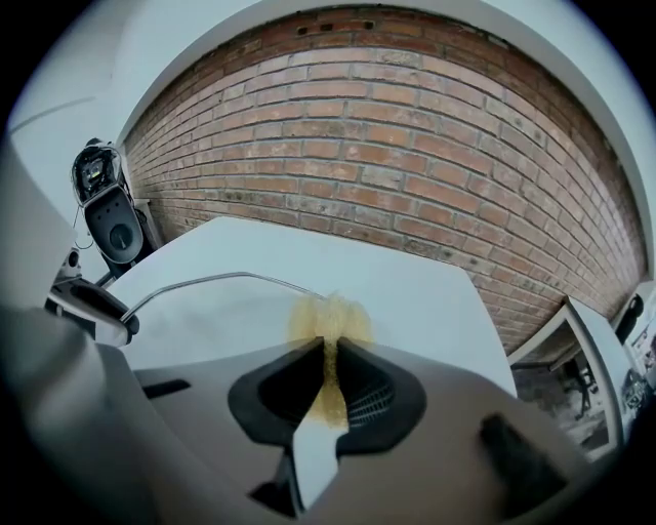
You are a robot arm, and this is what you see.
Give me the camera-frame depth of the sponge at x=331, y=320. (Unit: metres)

about 0.116 metres

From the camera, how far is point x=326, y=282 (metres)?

about 0.273 metres

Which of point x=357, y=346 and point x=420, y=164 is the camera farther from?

point x=420, y=164

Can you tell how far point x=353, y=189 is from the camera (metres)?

about 0.436 metres

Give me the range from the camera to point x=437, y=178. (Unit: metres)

about 0.349 metres

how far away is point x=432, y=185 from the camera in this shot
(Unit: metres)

about 0.362 metres

